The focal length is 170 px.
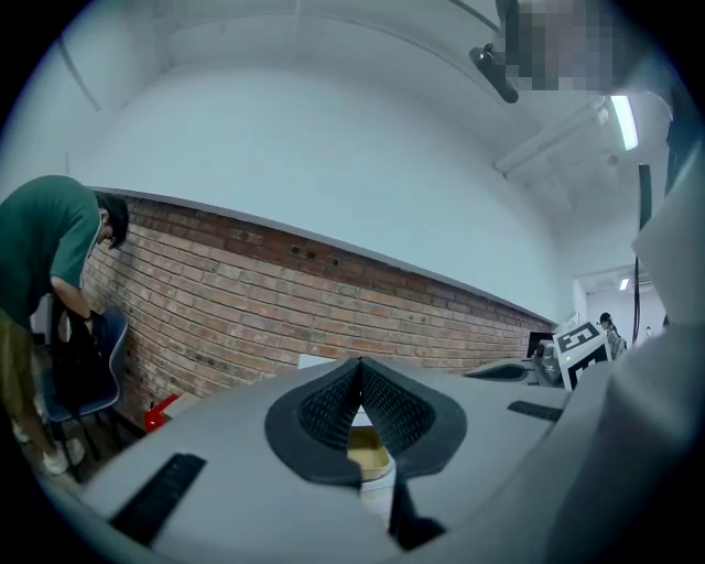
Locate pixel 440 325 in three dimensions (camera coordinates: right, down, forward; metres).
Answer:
(0.510, 0.272, 0.903)

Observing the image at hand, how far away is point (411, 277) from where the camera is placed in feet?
2.92

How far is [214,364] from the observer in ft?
1.89

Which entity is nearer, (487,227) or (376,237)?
(376,237)

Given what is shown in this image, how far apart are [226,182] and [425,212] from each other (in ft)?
3.22

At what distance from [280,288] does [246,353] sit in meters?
0.33

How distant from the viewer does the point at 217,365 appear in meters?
0.58

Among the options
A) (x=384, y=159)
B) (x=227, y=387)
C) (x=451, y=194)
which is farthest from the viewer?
(x=451, y=194)

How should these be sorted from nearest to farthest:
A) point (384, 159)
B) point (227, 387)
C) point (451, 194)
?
point (227, 387), point (384, 159), point (451, 194)

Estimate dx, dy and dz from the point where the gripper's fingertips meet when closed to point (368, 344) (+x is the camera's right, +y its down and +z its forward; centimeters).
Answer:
(6.2, 26.0, 66.5)

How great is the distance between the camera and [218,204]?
54.4cm

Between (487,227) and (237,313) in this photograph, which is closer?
(237,313)

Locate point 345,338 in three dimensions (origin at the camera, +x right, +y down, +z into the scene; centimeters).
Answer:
(-4.0, 27.6, 75.0)

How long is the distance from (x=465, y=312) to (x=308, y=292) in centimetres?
98.7

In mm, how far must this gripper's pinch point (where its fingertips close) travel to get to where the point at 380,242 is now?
656

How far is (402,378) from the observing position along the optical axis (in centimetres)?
7.8

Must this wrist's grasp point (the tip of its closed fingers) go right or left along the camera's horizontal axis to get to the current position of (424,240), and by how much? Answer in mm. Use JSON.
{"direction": "right", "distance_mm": 349}

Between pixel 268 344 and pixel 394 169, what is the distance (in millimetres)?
1091

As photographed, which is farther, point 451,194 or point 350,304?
point 451,194

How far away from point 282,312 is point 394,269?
1.956ft

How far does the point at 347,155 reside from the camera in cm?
73.5

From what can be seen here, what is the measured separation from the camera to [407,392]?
0.07m

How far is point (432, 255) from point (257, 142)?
3.448 feet

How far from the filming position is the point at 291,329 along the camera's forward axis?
0.69 metres

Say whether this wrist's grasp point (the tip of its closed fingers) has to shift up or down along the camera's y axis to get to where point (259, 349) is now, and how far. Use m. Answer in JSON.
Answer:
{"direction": "down", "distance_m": 0.255}

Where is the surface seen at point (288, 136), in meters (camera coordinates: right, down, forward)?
(-0.337, -0.737, 0.660)

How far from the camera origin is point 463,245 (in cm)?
87.7
